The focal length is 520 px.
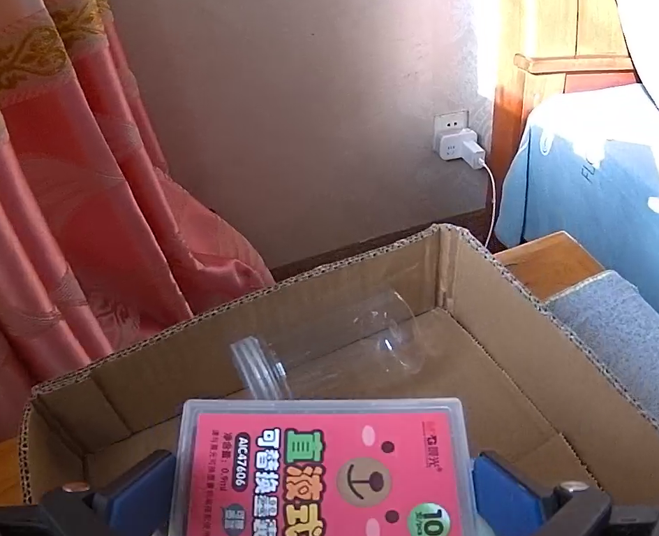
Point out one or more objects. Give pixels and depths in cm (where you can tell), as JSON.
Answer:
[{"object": "open cardboard box", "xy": [508, 284], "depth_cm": 25.5}, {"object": "clear plastic jar", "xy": [325, 346]}, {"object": "red bear label", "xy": [323, 486], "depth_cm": 12.5}]

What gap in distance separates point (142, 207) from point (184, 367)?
0.399 meters

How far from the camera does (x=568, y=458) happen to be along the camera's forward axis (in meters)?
0.231

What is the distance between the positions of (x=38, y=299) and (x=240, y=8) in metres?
0.650

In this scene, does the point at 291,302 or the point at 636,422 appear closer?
the point at 636,422

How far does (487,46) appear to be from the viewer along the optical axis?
0.991m

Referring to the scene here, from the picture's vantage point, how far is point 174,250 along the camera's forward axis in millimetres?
667

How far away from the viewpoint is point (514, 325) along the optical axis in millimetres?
261

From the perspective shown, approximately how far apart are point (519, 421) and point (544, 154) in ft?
2.445

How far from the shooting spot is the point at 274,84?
0.903 m

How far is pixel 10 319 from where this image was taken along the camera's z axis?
342mm

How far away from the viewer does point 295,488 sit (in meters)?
0.125

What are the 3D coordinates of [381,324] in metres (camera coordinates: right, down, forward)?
(0.031, 0.033, 0.304)

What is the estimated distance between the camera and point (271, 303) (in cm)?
26.6

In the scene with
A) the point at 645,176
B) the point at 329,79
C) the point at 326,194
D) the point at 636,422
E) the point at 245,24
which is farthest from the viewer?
the point at 326,194

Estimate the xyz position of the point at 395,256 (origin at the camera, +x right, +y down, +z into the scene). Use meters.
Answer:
(0.036, -0.006, 0.287)

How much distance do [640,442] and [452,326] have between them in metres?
0.147

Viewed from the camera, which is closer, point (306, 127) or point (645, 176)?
point (645, 176)
